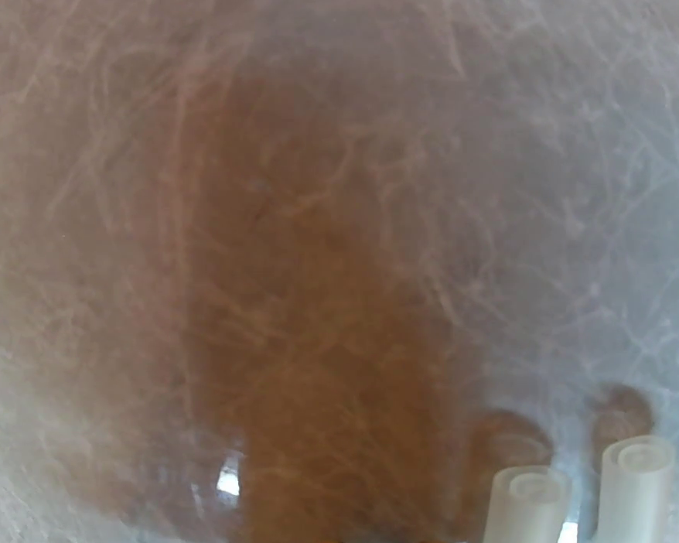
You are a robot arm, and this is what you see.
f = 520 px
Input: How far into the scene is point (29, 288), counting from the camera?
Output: ~8.8 cm.
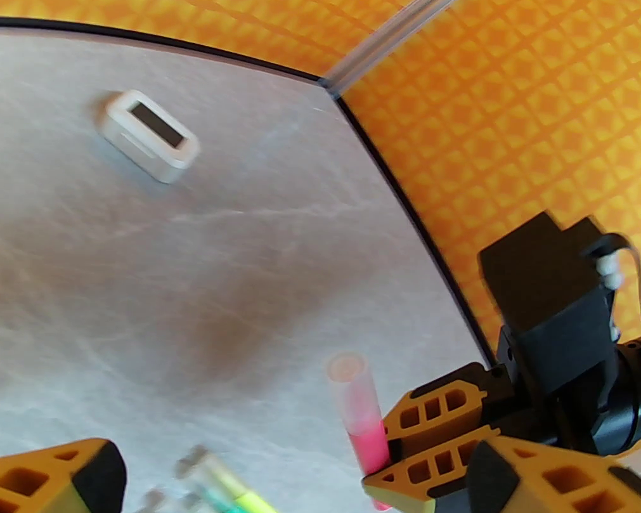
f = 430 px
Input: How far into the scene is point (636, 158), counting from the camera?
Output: ~55.3 cm.
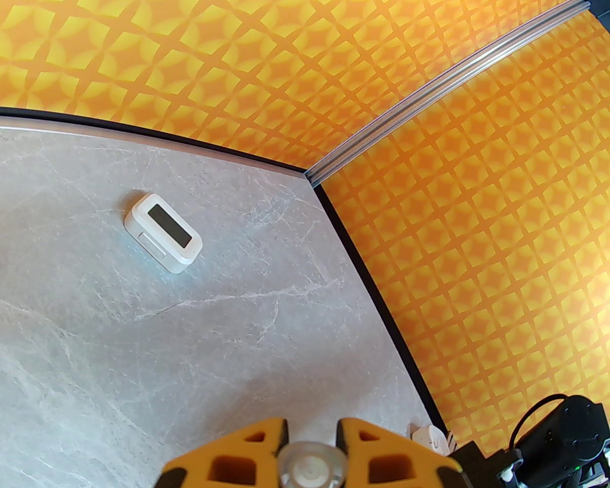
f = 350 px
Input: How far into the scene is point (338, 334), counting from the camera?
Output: ~55.1 cm.
